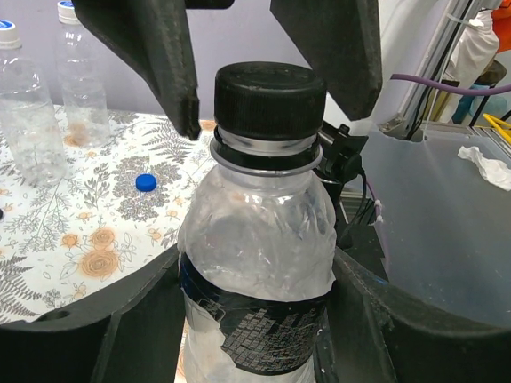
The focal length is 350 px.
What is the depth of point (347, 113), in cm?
10.5
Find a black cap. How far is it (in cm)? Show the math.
Location: (266, 100)
Edges: (214, 101), (324, 101)
Apparent size = 324 − 214 = 110 px
Actual size ≈ 2.7 cm
Distance from the camera = focal length × actual size / apparent size = 350 × 2.7 / 110 = 8.6 cm
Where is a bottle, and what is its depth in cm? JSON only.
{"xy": [259, 236], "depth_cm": 9.6}
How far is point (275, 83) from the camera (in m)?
0.083
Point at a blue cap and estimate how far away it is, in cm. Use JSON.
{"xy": [146, 182], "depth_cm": 52.5}
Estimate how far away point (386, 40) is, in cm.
37.6
